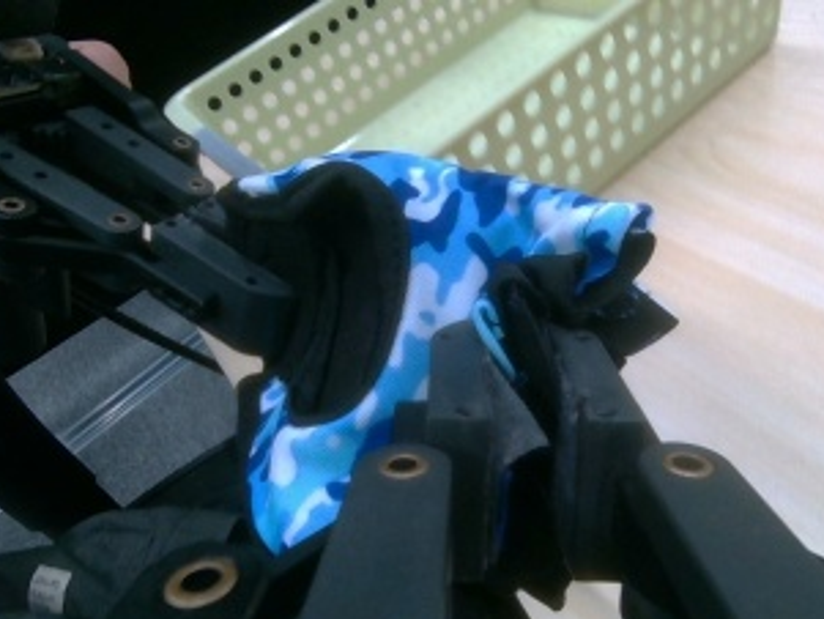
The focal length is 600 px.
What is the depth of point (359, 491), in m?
0.062
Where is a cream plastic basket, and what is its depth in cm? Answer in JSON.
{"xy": [532, 89], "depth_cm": 23.3}
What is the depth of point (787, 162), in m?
0.272
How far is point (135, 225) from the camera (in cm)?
14.8
